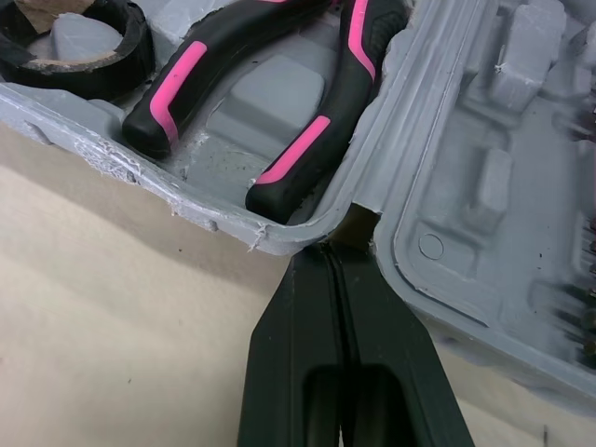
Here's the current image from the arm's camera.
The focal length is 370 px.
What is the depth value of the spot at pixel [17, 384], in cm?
7.9 cm

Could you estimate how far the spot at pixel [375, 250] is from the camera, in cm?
8.3 cm

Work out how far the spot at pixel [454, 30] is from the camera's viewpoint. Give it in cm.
12.6 cm

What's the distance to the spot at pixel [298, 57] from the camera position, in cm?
11.9 cm

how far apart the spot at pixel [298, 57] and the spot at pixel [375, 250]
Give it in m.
0.074 m

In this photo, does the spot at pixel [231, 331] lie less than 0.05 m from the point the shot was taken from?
No

